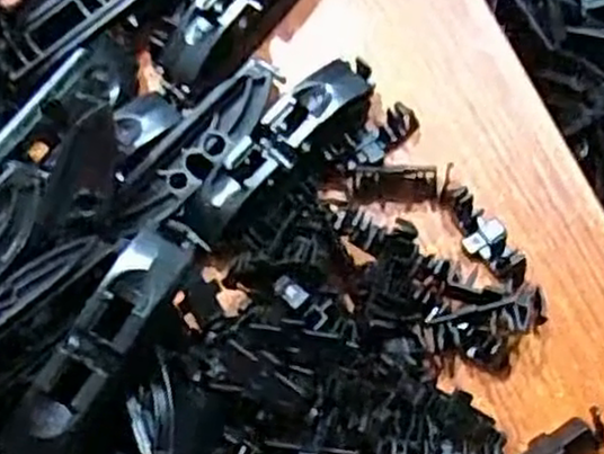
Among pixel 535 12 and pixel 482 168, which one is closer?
pixel 482 168

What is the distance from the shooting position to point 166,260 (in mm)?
225

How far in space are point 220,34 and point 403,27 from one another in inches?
2.44

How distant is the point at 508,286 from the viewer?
0.797 feet

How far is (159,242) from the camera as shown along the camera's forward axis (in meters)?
0.23

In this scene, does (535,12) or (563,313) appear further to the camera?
(535,12)

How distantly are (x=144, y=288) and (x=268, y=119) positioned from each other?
0.07m

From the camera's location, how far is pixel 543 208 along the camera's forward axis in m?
0.25

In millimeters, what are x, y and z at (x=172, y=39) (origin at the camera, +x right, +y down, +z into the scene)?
(-43, -62, 280)

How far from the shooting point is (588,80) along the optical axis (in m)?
0.58

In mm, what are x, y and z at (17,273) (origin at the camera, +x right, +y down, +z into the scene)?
(-80, 13, 233)

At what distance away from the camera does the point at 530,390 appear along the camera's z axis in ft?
0.77

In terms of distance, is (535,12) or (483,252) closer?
(483,252)

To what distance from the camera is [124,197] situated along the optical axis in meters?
0.26

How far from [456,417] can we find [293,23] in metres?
0.15

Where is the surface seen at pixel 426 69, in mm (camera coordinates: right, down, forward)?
(42, -52, 274)

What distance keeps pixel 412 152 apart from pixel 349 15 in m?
0.06

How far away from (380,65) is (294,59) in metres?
0.03

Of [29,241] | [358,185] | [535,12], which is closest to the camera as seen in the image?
[29,241]

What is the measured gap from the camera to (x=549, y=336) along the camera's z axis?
238 millimetres

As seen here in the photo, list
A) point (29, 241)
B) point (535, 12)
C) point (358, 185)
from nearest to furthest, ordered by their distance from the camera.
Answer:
point (29, 241) → point (358, 185) → point (535, 12)

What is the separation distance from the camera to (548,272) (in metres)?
0.24
